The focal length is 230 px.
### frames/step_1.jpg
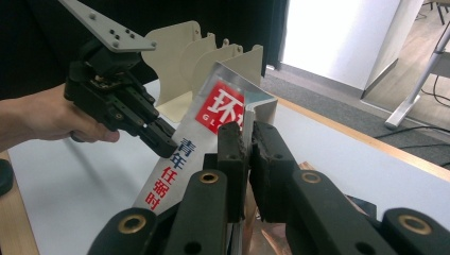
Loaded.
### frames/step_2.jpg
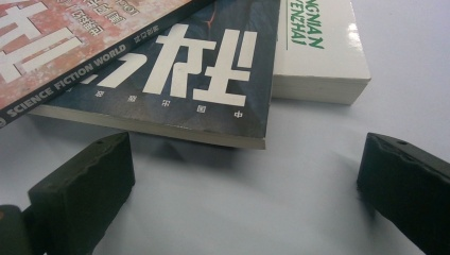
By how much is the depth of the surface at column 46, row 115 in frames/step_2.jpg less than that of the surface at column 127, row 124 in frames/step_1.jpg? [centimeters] 15.4 cm
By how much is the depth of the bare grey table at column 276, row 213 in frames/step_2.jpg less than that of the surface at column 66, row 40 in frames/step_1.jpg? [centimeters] 87.7 cm
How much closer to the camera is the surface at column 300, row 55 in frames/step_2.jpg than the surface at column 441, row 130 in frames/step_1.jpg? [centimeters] 134.0 cm
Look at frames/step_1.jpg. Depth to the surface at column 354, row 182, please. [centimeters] 37.4 cm
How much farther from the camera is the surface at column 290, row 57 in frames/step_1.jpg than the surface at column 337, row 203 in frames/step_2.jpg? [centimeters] 186.1 cm
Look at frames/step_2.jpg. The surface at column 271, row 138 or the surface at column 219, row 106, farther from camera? the surface at column 271, row 138
